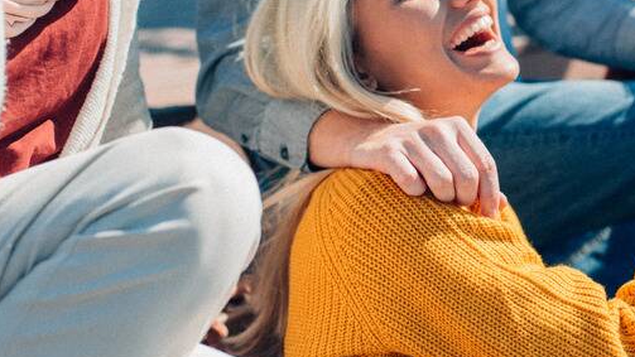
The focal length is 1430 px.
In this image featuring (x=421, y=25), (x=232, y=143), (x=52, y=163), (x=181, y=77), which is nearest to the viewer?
(x=52, y=163)

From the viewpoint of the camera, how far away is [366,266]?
63.3 inches

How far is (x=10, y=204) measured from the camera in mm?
1503

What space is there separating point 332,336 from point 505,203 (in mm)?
292

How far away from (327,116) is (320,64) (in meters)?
0.11

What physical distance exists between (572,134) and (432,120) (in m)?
0.88

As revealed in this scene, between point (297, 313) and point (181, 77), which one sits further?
point (181, 77)

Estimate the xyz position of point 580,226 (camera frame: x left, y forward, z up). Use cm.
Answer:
(-49, 265, -9)

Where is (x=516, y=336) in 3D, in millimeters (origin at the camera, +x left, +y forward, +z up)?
(-218, 1559, -173)

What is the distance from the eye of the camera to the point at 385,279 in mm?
1590

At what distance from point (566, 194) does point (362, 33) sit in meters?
0.85

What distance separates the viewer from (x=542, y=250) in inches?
107

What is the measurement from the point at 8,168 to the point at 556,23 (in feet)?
4.66

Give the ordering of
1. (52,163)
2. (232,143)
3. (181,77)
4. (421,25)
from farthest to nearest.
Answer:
1. (181,77)
2. (232,143)
3. (421,25)
4. (52,163)

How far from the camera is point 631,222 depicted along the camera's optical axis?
2.69 m

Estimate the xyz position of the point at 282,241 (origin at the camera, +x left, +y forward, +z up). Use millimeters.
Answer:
(44, 1831, -80)

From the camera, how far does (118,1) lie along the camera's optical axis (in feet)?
6.40

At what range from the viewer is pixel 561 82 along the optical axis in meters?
2.67

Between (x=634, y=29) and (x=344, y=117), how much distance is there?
3.20ft

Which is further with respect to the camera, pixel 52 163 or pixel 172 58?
pixel 172 58

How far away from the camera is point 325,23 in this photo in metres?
1.86

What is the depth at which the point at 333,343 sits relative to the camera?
1.64 m
